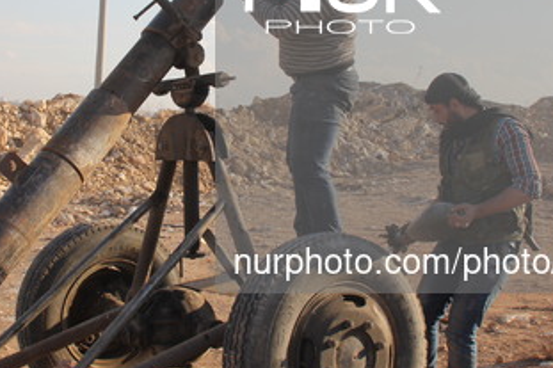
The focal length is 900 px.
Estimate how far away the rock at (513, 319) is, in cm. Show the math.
Opposite edges: (499, 318), (532, 318)
Real size ≈ 23.8 cm
Size in the image = 532 − 499 = 33 px
Distance from the camera = focal length × real size / size in the image = 900 × 23.8 / 33 = 649.1 cm
